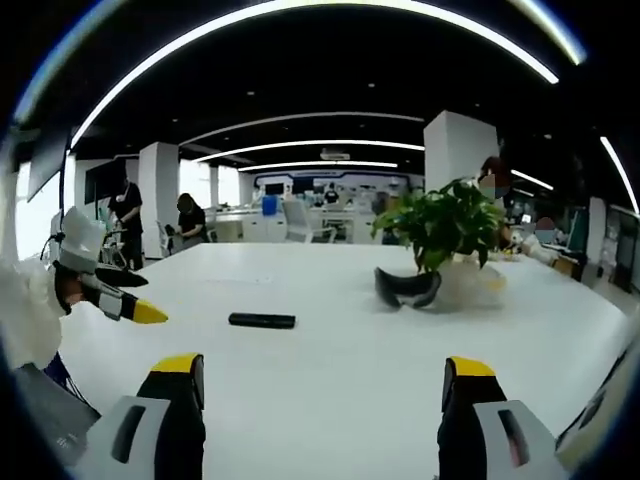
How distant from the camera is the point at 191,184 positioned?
395.0 cm

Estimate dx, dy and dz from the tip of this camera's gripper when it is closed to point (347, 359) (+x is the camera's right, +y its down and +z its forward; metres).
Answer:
(0.032, 0.116, 0.196)

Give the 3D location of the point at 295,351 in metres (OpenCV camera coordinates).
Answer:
(-0.046, 0.166, 0.344)

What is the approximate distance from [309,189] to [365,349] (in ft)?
15.828

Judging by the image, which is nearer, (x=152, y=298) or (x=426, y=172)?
(x=152, y=298)

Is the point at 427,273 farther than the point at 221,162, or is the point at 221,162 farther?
the point at 221,162

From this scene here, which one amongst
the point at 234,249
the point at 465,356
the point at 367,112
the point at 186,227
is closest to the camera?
the point at 465,356

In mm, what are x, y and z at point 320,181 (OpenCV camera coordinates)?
(-29, -1799, 4767)

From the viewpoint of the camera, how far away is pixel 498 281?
1.484 ft

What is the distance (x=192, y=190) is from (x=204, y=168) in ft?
2.581

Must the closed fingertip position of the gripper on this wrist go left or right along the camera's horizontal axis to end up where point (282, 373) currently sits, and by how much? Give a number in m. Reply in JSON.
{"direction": "left", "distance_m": 0.073}

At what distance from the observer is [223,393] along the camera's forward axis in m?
0.236

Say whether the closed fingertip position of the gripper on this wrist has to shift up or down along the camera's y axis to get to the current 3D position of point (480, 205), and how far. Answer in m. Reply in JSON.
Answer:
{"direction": "up", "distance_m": 0.193}

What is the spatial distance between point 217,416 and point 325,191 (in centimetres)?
486.4

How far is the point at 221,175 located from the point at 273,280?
508.6 cm

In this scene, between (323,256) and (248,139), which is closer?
(323,256)

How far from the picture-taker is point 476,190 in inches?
17.21

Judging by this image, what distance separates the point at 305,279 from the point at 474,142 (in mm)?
3064

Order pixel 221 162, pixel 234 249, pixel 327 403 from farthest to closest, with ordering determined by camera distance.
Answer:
pixel 221 162 → pixel 234 249 → pixel 327 403

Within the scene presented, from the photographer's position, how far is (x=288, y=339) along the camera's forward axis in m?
0.377

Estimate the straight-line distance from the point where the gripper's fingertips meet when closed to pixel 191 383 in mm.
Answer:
91

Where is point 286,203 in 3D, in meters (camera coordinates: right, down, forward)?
(-0.385, -0.590, 2.231)

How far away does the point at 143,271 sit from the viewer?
708 mm

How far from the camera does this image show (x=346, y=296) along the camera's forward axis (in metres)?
0.552

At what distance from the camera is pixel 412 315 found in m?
0.444

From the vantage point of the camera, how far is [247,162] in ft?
15.822

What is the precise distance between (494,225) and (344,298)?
0.448m
